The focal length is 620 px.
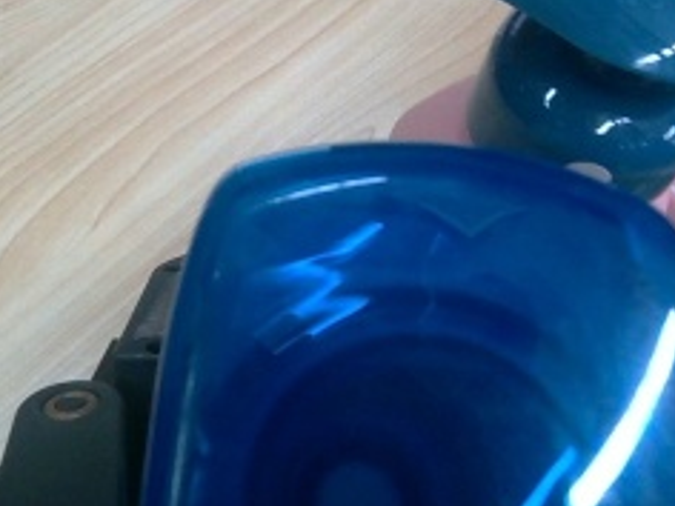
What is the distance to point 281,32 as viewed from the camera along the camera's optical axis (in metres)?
0.271

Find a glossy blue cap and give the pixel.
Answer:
(439, 398)

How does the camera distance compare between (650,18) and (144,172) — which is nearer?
(650,18)

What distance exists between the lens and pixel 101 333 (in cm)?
21.1

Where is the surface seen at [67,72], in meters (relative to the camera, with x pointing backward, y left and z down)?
(-0.257, 0.115, -0.077)

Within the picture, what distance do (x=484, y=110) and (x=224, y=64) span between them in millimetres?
179

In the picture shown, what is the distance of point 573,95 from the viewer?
0.322ft

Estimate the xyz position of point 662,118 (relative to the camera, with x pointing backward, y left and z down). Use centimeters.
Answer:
(-9.7, -4.7, -2.0)

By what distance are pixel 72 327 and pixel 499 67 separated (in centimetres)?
17.0

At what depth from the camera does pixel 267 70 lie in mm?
263

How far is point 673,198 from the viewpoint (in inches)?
6.52

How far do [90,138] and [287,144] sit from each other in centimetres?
8.0

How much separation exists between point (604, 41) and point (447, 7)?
21.1 cm

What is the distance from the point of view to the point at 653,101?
0.096 m

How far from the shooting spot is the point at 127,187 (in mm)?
236

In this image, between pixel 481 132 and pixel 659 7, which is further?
pixel 481 132

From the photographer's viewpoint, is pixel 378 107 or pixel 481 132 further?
pixel 378 107

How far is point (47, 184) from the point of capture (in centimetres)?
23.4
